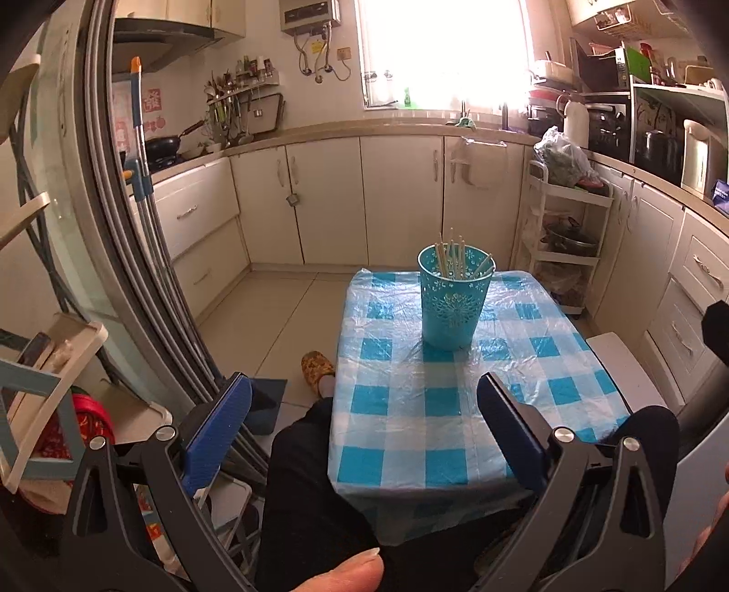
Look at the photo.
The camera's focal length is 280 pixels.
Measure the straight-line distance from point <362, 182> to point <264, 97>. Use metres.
approx. 1.05 m
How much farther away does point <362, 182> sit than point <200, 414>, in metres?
approx. 1.13 m
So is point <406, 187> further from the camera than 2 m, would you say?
no
